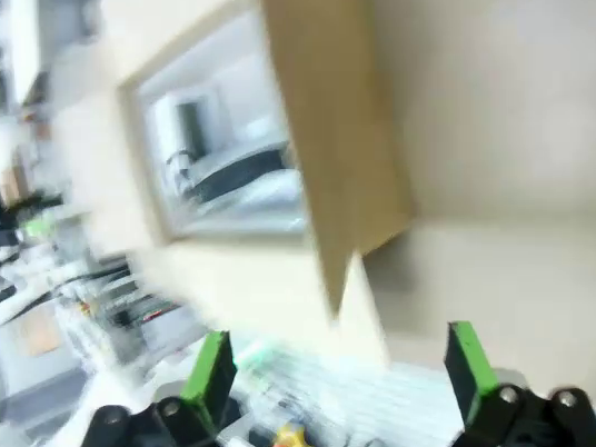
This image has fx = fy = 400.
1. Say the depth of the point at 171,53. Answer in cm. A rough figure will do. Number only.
44
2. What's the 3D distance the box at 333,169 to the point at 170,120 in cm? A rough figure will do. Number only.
26
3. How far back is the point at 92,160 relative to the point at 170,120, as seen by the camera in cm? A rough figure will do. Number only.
13
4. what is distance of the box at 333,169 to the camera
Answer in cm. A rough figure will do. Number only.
30
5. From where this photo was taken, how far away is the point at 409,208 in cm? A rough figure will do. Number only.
38
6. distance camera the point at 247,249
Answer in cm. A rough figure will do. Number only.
42
